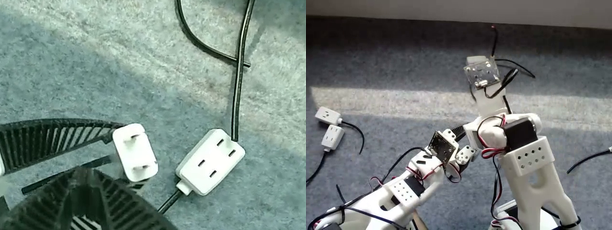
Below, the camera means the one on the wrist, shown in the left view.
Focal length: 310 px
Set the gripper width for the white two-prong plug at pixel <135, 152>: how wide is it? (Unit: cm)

around 1.6 cm

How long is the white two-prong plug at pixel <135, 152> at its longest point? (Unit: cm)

around 2.6 cm

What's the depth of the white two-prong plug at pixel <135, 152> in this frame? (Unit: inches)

around 5.5 in

